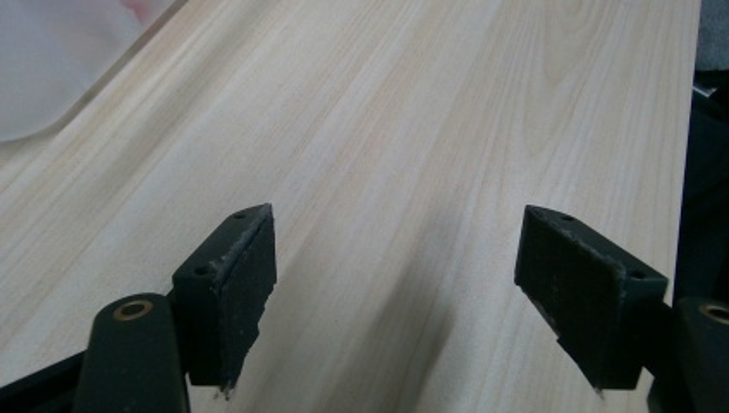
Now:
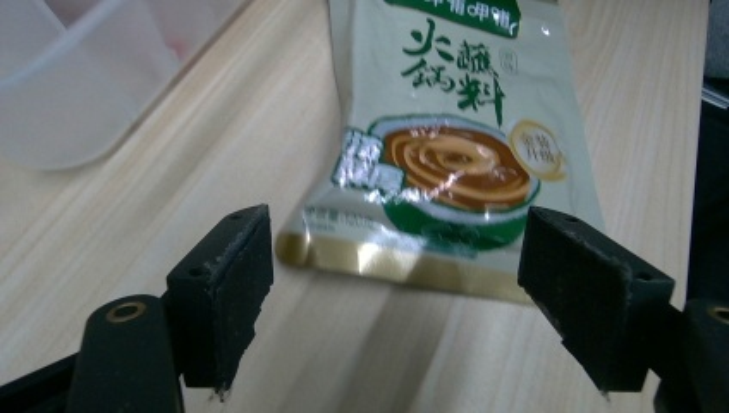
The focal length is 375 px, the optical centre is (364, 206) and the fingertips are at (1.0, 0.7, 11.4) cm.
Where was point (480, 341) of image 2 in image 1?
[467, 334]
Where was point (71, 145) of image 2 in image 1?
[8, 114]
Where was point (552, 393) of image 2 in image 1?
[539, 386]
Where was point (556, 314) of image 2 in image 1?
[552, 312]
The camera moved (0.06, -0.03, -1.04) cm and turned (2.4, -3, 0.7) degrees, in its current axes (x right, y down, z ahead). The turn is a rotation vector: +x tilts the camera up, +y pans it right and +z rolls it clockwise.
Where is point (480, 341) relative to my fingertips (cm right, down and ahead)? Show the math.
Match in image 1: (467, 334)
Lens distortion: small
Corrected for the turn = (467, 334) rotated by (-2.4, 3, -0.7) degrees = (492, 353)
Parallax in x = 492 - 480 = 12 px
Pixels from centre = 492 - 364 = 128 px
Depth = (focal length * move right - pixels from centre * move ahead) / parallax = (375 * 0.06 - 128 * (-1.04)) / 12 = (22.5 - (-133.12)) / 12 = 155.62 / 12 = 13.0 cm
Right of the camera = (x - centre x) * depth / focal length = (480 - 364) * 13.0 / 375 = 4.0 cm
Down from the camera = (y - centre y) * depth / focal length = (341 - 206) * 13.0 / 375 = 4.7 cm
From the fingertips = (right, down, depth) - fingertips = (4.0, 4.7, 13.0) - (1.0, 0.7, 11.4) = (3.0, 4.0, 1.6) cm
Is that point where the fingertips would close? no
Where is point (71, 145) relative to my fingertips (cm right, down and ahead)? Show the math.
Match in image 1: (8, 114)
Lens distortion: small
Corrected for the turn = (8, 114) rotated by (-2.4, 3, -0.7) degrees = (46, 138)
Parallax in x = 46 - 71 = -25 px
Pixels from centre = 46 - 364 = -318 px
Depth = (focal length * move right - pixels from centre * move ahead) / parallax = (375 * 0.06 - (-318) * (-1.04)) / (-25) = (22.5 - 330.72) / (-25) = -308.22 / (-25) = 12.3 cm
Right of the camera ~ -9.8 cm
Down from the camera ~ -2.0 cm
From the fingertips = (right, down, depth) - fingertips = (-9.8, -2.0, 12.3) - (1.0, 0.7, 11.4) = (-10.8, -2.7, 0.9) cm
Is that point where the fingertips would close? no
